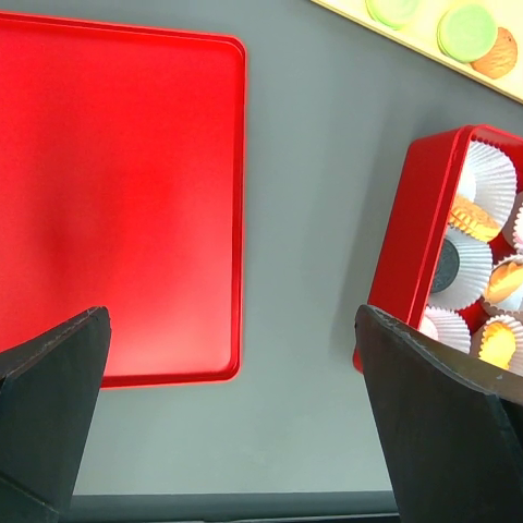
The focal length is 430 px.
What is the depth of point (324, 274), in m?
0.337
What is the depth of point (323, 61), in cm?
32.0
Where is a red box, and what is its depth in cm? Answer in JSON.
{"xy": [435, 158], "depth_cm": 30.6}
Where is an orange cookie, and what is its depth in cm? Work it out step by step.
Location: (498, 62)
Endpoints: (485, 74), (513, 38)
Size in the image = sqrt((513 - 485)^2 + (74 - 38)^2) = 46 px
Real size: about 3.8 cm
Depth = focal length * real size / size in the image = 430 * 3.8 / 46 = 35.5 cm
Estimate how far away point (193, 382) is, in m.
0.319
